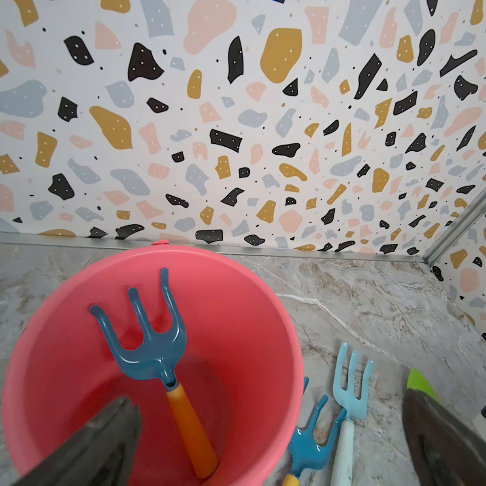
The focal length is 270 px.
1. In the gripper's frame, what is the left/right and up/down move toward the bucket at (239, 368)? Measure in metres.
0.039 left / 0.181 down
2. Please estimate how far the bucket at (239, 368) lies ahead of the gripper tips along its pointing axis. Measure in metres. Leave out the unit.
0.176
